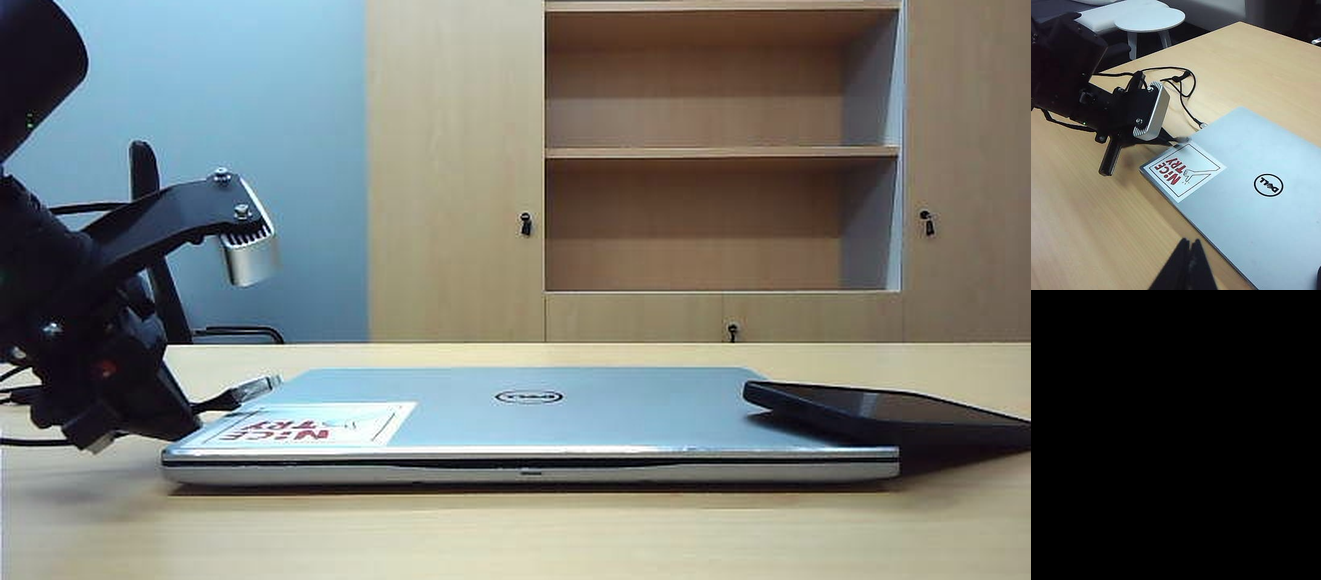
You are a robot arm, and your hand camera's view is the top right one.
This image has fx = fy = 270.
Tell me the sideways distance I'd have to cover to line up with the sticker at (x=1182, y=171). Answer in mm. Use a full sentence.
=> To be in line with the sticker at (x=1182, y=171), the fingertips should slide 48 mm to the left.
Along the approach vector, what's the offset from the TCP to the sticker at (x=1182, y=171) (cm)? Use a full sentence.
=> Ignoring sideways offset, the sticker at (x=1182, y=171) is ahead of the fingertips along the gripper's axis by 26.2 cm.
